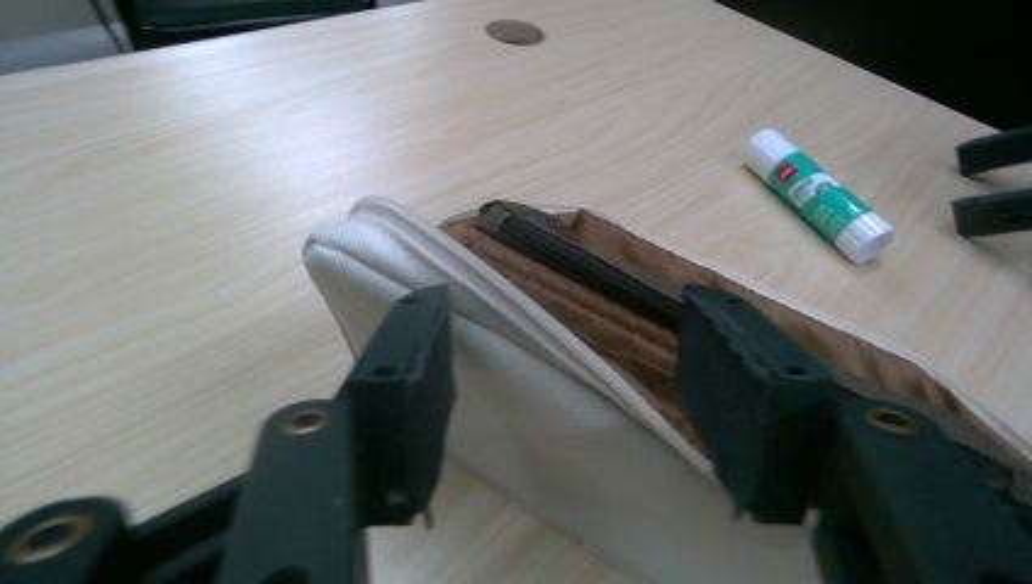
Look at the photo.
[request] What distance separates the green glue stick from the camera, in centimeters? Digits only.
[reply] 28.1
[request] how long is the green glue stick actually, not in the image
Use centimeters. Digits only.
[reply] 9.8
